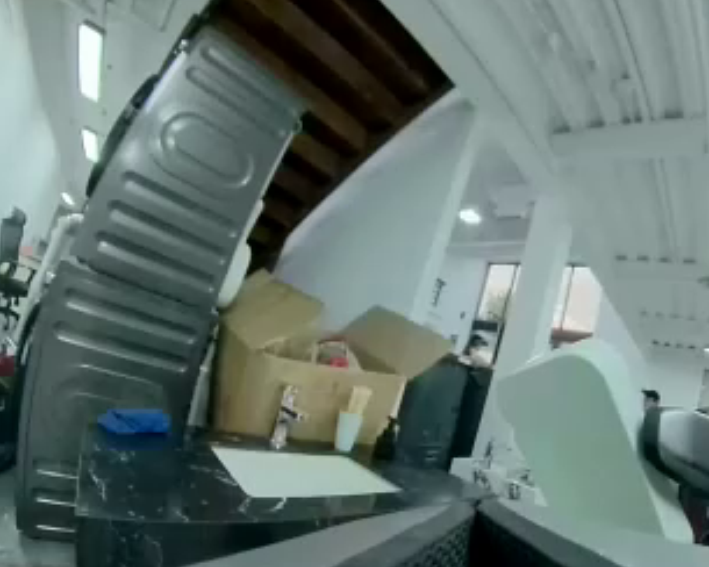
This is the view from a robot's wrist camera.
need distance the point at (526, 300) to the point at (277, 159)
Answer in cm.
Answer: 167.0 cm
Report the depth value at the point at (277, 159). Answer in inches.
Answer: 51.8 in
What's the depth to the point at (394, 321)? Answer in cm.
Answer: 164.8 cm
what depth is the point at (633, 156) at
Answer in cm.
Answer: 163.0 cm
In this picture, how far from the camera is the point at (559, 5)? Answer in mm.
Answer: 1262 mm
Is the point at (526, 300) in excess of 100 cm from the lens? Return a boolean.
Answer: true
